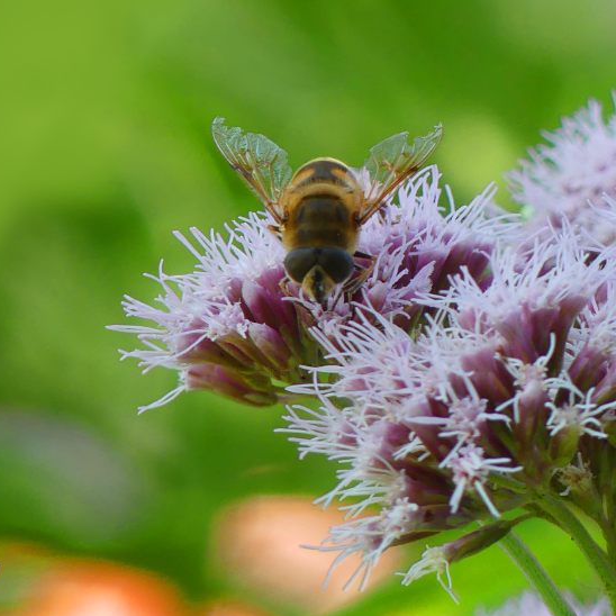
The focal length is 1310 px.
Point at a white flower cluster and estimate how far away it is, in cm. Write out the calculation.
Pixel: (270, 308)
Endpoints: (125, 355), (513, 217)
Size in pixels = √((513 − 125)² + (355 − 217)²) = 412 px
Actual size ≈ 2.9 cm
Distance from the camera = focal length × actual size / size in pixels = 1310 × 2.9 / 412 = 9.2 cm
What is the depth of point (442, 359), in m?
0.08
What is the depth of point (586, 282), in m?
0.08
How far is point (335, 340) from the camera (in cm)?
8.5
